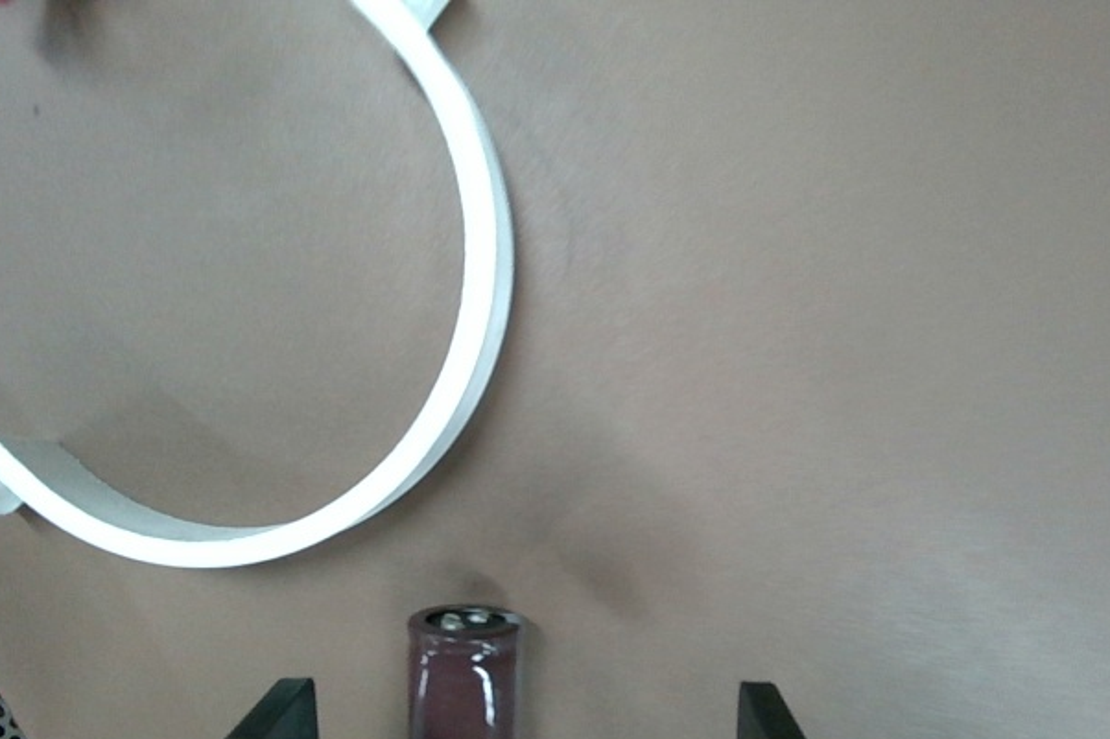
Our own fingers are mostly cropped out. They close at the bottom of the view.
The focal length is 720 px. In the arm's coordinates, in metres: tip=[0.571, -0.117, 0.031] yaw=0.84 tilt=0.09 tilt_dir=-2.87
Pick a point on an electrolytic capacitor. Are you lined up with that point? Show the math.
Electrolytic capacitor: pixel (465, 653)
Going straight down, the gripper lands at: (545, 665)
Offset right in the picture ≈ -0.017 m
Offset up in the picture ≈ 0.012 m
Picture right, in the arm's axes = (cos(yaw), sin(yaw)) = (cos(0.84), sin(0.84)) = (0.667, 0.745)
Picture up, in the arm's axes = (-sin(yaw), cos(yaw)) = (-0.745, 0.667)
Move = offset right * picture right + offset up * picture up = -0.017 * (0.667, 0.745) + 0.012 * (-0.745, 0.667) = (-0.020, -0.005) m
Target = tip + move = (0.571, -0.117) + (-0.020, -0.005) = (0.551, -0.122) m
Distance to move = sqrt((-0.020)^2 + (-0.005)^2) = 0.021 m
Lined up (within 0.02 m)? 0.021 >= 0.02, so no
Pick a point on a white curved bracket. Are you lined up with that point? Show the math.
White curved bracket: pixel (19, 470)
Going straight down, the gripper lands at: (545, 665)
Offset right in the picture ≈ -0.136 m
Offset up in the picture ≈ 0.058 m
Picture right, in the arm's axes = (cos(yaw), sin(yaw)) = (cos(0.84), sin(0.84)) = (0.667, 0.745)
Picture up, in the arm's axes = (-sin(yaw), cos(yaw)) = (-0.745, 0.667)
Move = offset right * picture right + offset up * picture up = -0.136 * (0.667, 0.745) + 0.058 * (-0.745, 0.667) = (-0.134, -0.063) m
Target = tip + move = (0.571, -0.117) + (-0.134, -0.063) = (0.437, -0.180) m
Distance to move = sqrt((-0.134)^2 + (-0.063)^2) = 0.148 m
Lined up (within 0.02 m)? 0.148 >= 0.02, so no
